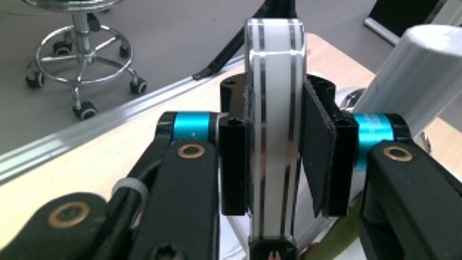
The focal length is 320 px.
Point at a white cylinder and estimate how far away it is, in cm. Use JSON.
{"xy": [440, 68], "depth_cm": 7.5}
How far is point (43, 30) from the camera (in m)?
1.33
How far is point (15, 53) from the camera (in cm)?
119.9
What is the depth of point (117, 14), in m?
1.53
